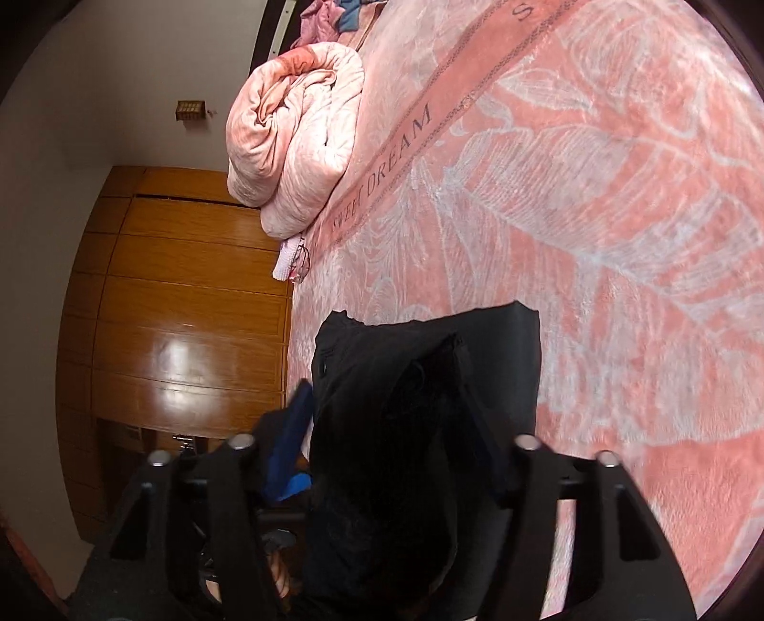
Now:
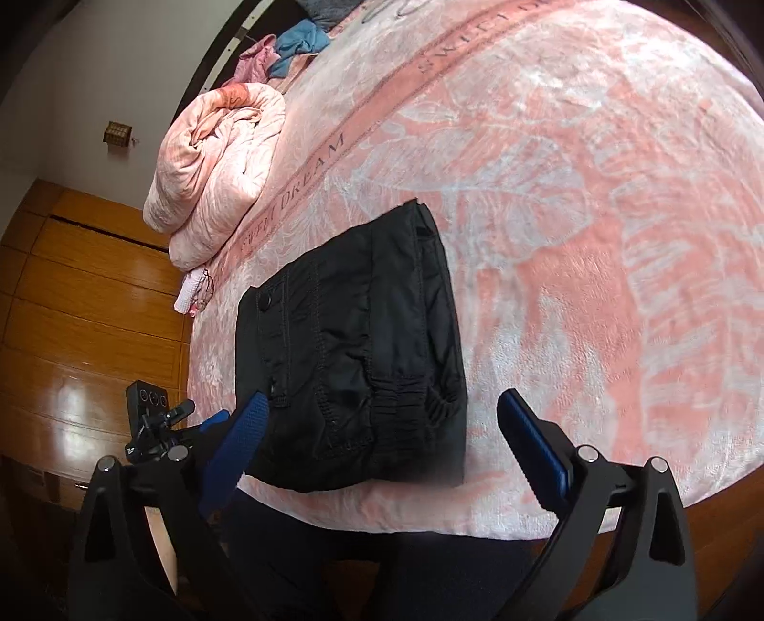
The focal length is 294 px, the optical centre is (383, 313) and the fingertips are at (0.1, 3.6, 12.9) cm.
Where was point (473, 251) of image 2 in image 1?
[602, 391]
